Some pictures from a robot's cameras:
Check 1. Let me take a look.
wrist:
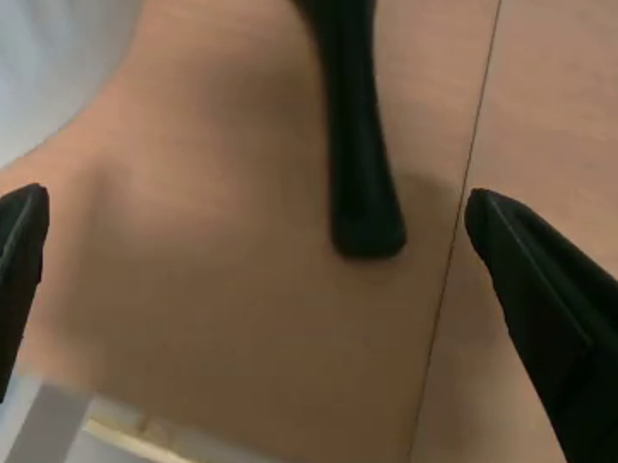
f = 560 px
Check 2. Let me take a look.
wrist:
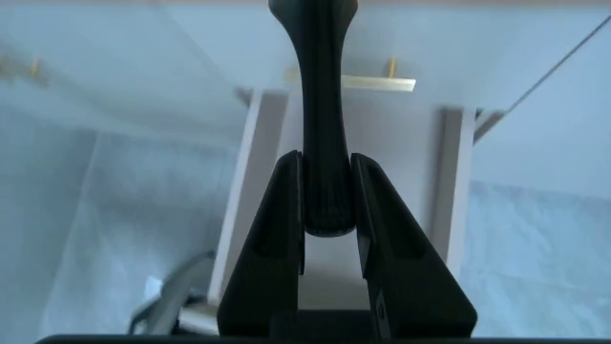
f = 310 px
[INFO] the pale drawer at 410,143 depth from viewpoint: 59 cm.
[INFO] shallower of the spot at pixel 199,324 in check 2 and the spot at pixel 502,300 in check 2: The spot at pixel 199,324 in check 2.
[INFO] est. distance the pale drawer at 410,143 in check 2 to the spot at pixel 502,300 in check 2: 62 cm.
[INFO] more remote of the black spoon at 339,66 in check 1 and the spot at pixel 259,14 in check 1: The spot at pixel 259,14 in check 1.
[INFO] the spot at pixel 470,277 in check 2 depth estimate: 90 cm.
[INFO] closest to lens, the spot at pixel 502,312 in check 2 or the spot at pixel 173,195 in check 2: The spot at pixel 502,312 in check 2.
